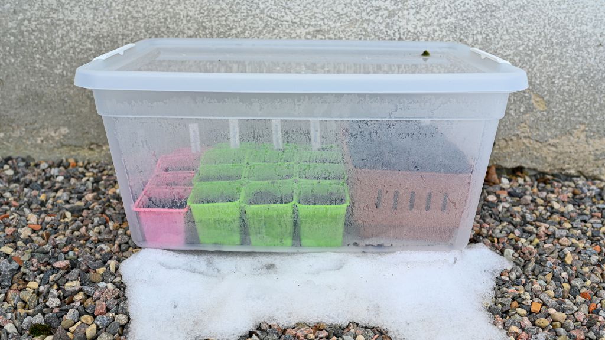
How far into the scene is the green seedling pot at (322, 213), counting from the camera? [cm] A rough figure will do.
82 cm
the plastic tote lid at (301, 68) further than 160 cm from cam
Write 1 for yes and 0 for no.
0
Check whether the distance from the camera to pixel (512, 120) is below 240 cm. Write 1 for yes and 0 for no.
1
Need depth of pixel (143, 125) from the camera. [cm] A rough figure will do.
78 cm
How far does pixel (94, 200) lie from the point of view of this shot? [cm] A rough figure will do.
97 cm
How much is the distance from the plastic tote lid at (301, 68) to the green seedling pot at (322, 213)? [cm] A rough figure will do.
19 cm
Give the depth of pixel (275, 140) relative to the camera. [cm] A rough figure will do.
79 cm
